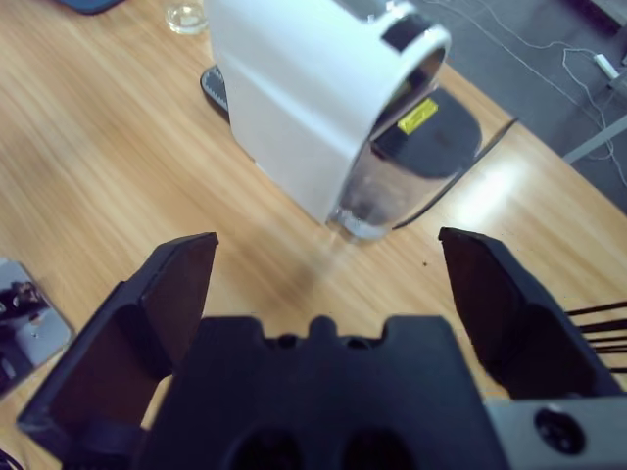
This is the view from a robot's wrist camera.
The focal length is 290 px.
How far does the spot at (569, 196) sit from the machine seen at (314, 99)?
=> ~0.496 metres
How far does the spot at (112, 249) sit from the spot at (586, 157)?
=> ~2.329 metres
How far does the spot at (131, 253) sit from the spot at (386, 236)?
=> ~0.307 metres
